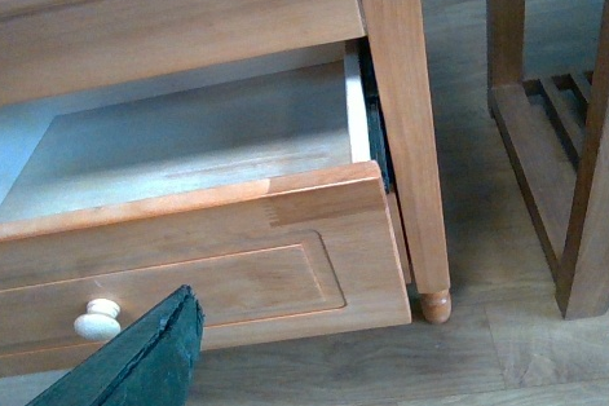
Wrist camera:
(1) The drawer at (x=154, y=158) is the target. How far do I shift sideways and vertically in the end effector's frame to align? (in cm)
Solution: To center the drawer at (x=154, y=158) on the tool axis, the gripper moves 19.5 cm left and 14.7 cm down.
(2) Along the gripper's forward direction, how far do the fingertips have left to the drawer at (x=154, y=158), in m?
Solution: 0.345 m more.
